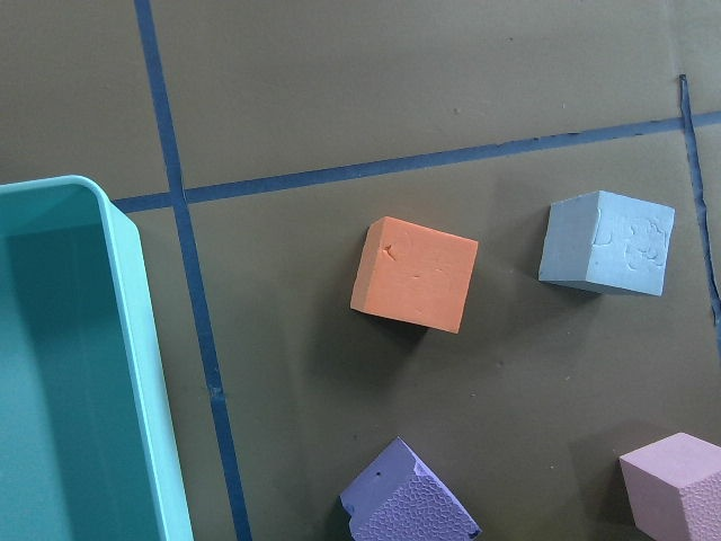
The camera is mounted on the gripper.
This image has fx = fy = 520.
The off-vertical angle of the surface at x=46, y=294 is 90 degrees.
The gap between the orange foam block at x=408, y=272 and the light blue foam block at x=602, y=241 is 0.075 metres.
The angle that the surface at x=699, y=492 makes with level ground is 5 degrees.
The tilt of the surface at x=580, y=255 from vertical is 2 degrees.
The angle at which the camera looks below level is 79 degrees.
